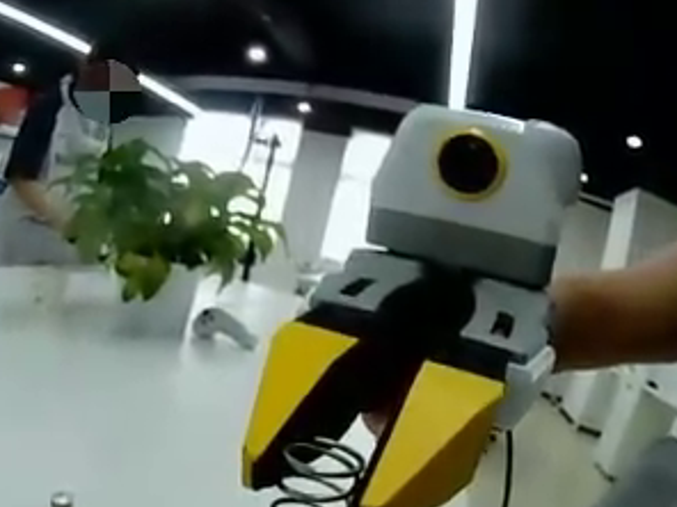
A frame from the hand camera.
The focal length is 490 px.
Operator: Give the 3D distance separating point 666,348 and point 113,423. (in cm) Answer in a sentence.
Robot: Point 113,423 lies at a distance from point 666,348 of about 46.0 cm.
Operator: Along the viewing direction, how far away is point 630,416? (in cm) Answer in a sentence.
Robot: The camera is separated from point 630,416 by 315.8 cm.
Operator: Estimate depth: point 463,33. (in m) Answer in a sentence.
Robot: The distance between the lens and point 463,33 is 2.762 m.
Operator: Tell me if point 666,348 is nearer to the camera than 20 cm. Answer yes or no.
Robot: no
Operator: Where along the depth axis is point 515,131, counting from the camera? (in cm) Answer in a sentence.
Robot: Relative to the camera, point 515,131 sits at a depth of 16.9 cm.
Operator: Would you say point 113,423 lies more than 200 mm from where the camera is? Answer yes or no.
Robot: yes
